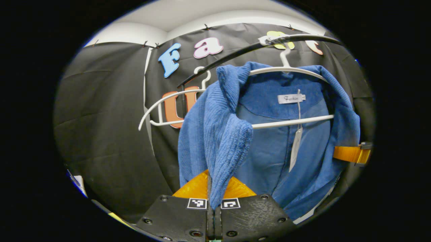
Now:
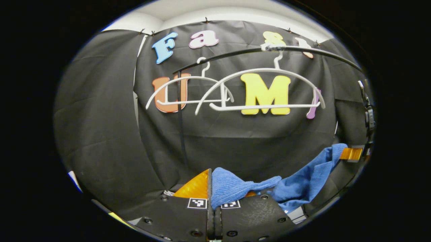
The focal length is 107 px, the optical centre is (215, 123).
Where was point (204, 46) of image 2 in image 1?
[209, 55]
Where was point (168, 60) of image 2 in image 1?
[175, 73]
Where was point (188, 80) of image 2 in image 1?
[197, 94]
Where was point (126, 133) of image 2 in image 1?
[138, 148]
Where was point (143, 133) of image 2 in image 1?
[156, 148]
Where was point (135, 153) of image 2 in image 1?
[148, 167]
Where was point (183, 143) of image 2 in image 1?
hidden
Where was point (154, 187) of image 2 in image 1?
hidden
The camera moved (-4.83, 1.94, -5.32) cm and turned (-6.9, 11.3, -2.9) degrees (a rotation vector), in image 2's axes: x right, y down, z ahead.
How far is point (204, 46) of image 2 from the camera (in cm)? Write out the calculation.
Same point in image 1: (209, 55)
Lens distortion: too large to triangulate
Estimated depth ≈ 53.6 cm
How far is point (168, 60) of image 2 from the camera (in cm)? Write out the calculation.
Same point in image 1: (175, 73)
Lens distortion: too large to triangulate
Estimated depth ≈ 57.7 cm
